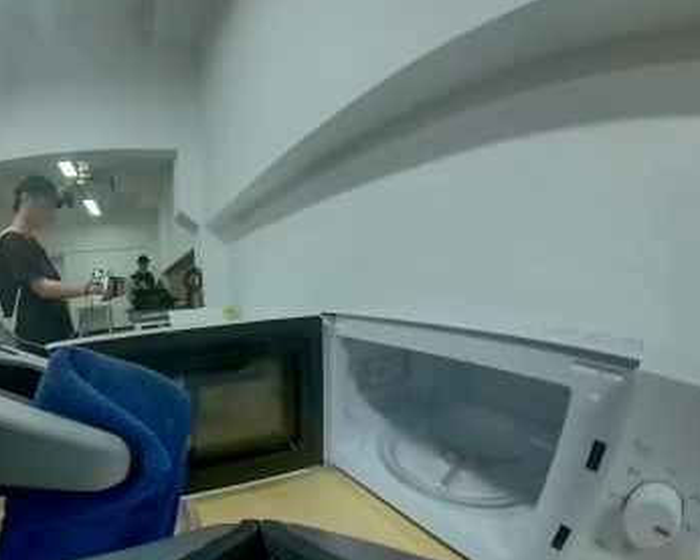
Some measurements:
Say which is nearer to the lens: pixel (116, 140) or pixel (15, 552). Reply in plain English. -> From the camera's viewpoint, the closer of pixel (116, 140) and pixel (15, 552) is pixel (15, 552).
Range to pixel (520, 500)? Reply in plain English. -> The image puts pixel (520, 500) at a depth of 11.8 inches.
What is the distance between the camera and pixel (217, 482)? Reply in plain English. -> Pixel (217, 482) appears at a camera distance of 12.9 inches.
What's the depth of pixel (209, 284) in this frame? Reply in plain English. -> Pixel (209, 284) is at a depth of 89.2 inches.
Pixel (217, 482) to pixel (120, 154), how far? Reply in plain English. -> The distance of pixel (217, 482) from pixel (120, 154) is about 102.7 inches.
